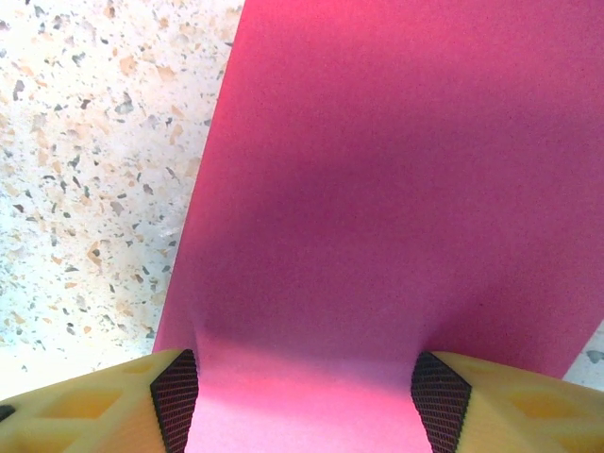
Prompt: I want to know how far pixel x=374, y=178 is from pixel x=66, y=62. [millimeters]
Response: 75 millimeters.

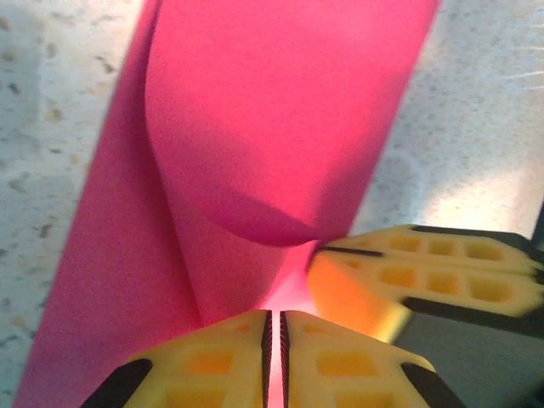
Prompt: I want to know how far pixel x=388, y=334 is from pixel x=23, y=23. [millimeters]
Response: 101 millimeters.

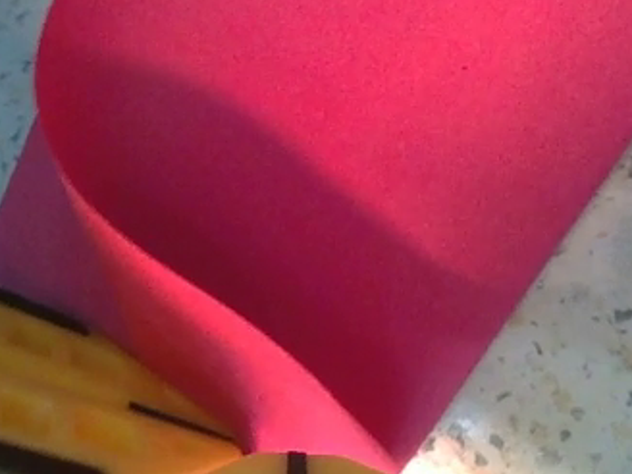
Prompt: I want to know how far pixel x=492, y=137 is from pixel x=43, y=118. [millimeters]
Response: 87 millimeters.

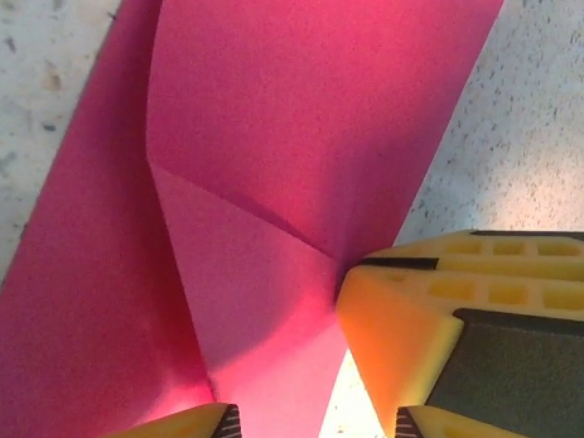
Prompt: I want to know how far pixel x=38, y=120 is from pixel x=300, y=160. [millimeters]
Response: 54 millimeters.

